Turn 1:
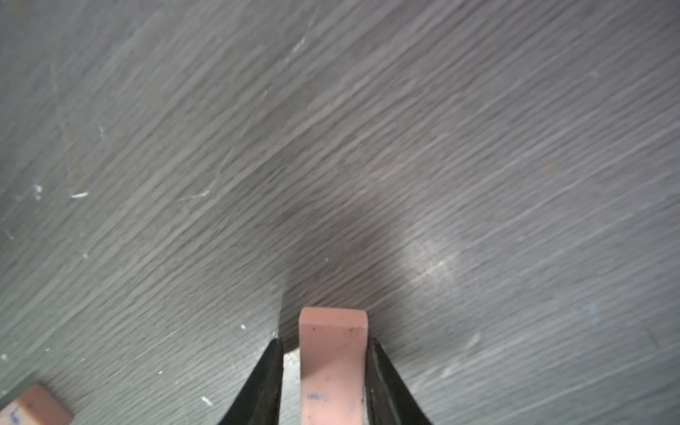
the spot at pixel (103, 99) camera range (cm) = 8.4
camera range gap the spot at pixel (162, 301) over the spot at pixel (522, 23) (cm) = 3.3
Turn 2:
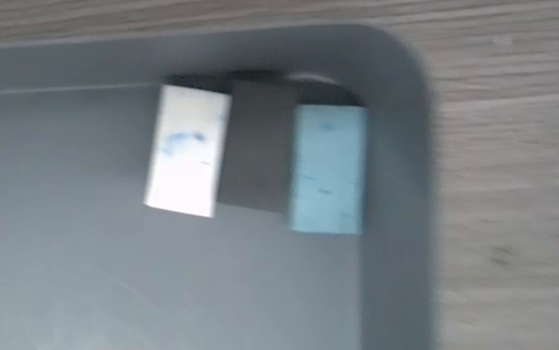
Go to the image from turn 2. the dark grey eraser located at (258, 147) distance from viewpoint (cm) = 17.6
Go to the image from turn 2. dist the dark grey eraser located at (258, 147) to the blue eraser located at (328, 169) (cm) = 2.7
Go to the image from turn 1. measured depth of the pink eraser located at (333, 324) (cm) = 8.3
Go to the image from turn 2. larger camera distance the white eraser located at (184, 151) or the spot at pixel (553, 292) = spot at pixel (553, 292)
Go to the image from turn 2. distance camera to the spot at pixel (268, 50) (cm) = 16.7
